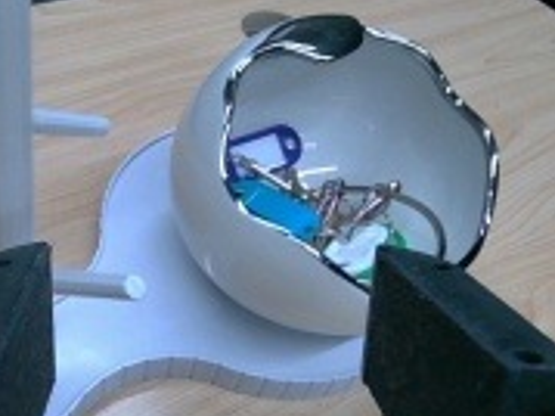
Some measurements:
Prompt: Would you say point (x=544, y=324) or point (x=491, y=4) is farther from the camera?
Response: Point (x=491, y=4).

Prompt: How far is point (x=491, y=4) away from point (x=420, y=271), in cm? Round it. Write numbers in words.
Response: Fifty-five centimetres.

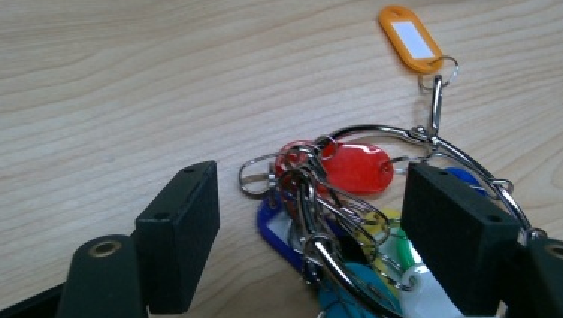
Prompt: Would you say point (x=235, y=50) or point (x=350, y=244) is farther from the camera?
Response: Point (x=235, y=50).

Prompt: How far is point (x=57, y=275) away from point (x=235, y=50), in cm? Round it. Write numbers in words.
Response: Twelve centimetres.

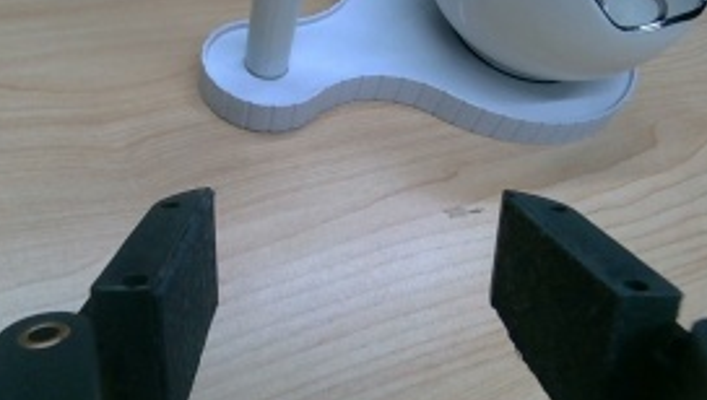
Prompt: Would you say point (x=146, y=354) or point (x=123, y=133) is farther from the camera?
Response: Point (x=123, y=133).

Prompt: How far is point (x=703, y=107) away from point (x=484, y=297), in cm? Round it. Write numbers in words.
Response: Twenty-one centimetres.

